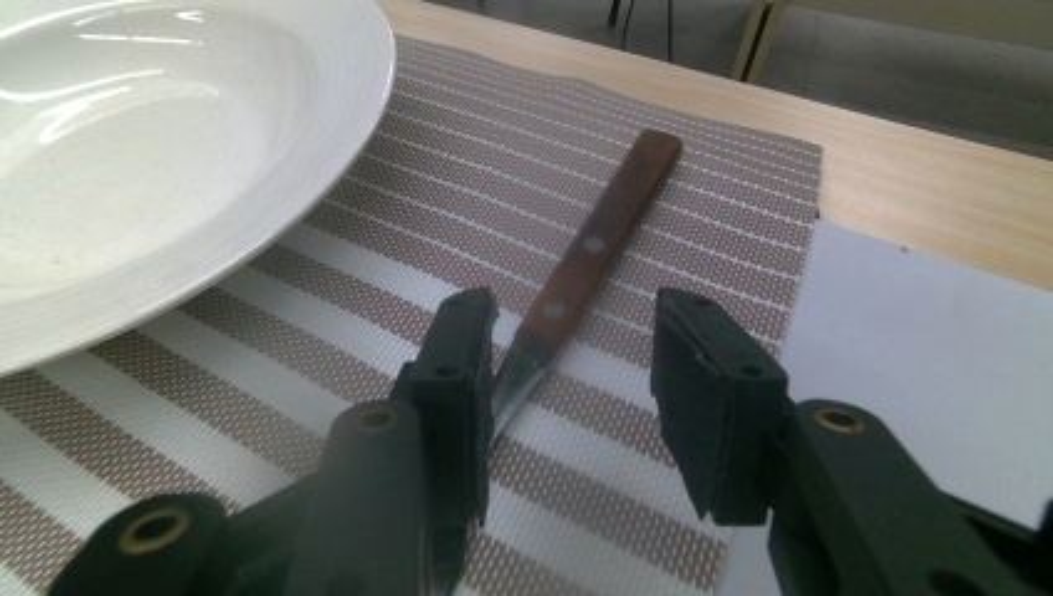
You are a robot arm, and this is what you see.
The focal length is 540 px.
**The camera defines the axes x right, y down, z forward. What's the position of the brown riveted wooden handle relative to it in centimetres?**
1.0, 0.2, 15.0

